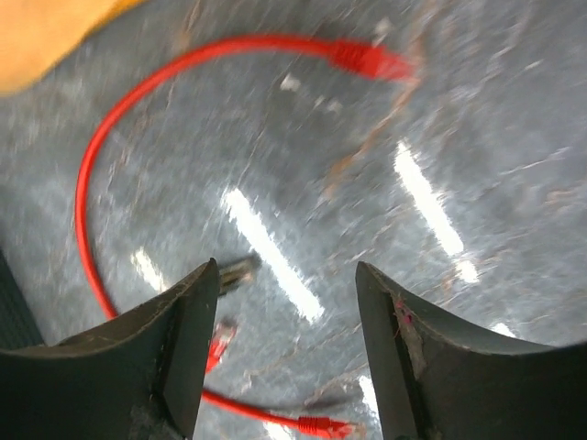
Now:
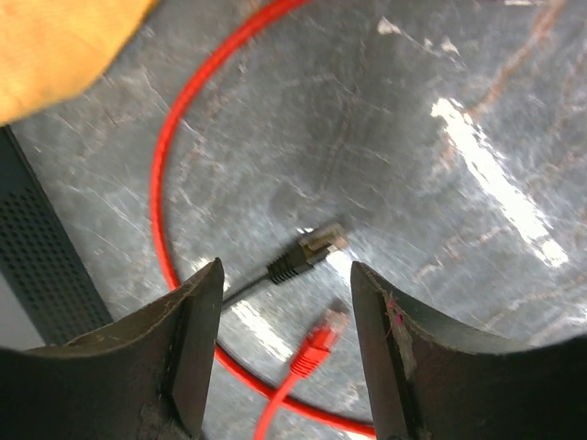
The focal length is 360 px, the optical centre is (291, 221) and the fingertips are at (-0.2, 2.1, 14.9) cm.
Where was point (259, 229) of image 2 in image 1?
[175, 233]
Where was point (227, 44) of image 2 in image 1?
[157, 75]
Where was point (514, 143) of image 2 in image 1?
[378, 187]
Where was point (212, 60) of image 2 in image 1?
[143, 86]
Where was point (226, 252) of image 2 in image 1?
[144, 250]
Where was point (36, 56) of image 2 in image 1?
out of view
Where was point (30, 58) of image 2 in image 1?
out of view
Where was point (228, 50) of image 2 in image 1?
[158, 80]
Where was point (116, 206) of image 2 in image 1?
[41, 199]
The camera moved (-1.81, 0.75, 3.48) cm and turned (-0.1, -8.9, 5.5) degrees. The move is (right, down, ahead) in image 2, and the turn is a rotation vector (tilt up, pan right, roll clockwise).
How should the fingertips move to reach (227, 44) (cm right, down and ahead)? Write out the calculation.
In image 1: (157, 75)
Lens distortion: small
With the camera's turn undone = (157, 75) rotated by (0.1, 8.9, -5.5) degrees = (205, 91)
Disparity in y = 91 - 44 = 47 px
Pixels from centre = 91 - 221 = -130 px
Depth = (focal length * move down - pixels from centre * move ahead) / disparity = (360 * 0.75 - (-130) * 3.48) / 47 = (270 - (-452.4)) / 47 = 722.4 / 47 = 15.4 cm
Right of the camera = (x - centre x) * depth / focal length = (227 - 291) * 15.4 / 360 = -2.7 cm
Down from the camera = (y - centre y) * depth / focal length = (44 - 221) * 15.4 / 360 = -7.6 cm
From the fingertips = (right, down, depth) - fingertips = (-2.7, -7.6, 15.4) - (-0.2, 2.1, 14.9) = (-2.5, -9.7, 0.5) cm
Between the fingers? no
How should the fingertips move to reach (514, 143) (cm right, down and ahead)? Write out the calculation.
In image 1: (378, 187)
Lens distortion: small
With the camera's turn undone = (378, 187) rotated by (0.1, 8.9, -5.5) degrees = (436, 173)
Disparity in x = 436 - 514 = -78 px
Pixels from centre = 436 - 291 = 145 px
Depth = (focal length * move right - pixels from centre * move ahead) / disparity = (360 * (-1.81) - 145 * 3.48) / (-78) = (-651.6 - 504.6) / (-78) = -1156.2 / (-78) = 14.8 cm
Right of the camera = (x - centre x) * depth / focal length = (514 - 291) * 14.8 / 360 = 9.2 cm
Down from the camera = (y - centre y) * depth / focal length = (143 - 221) * 14.8 / 360 = -3.2 cm
From the fingertips = (right, down, depth) - fingertips = (9.2, -3.2, 14.8) - (-0.2, 2.1, 14.9) = (9.4, -5.3, -0.1) cm
Between the fingers? no
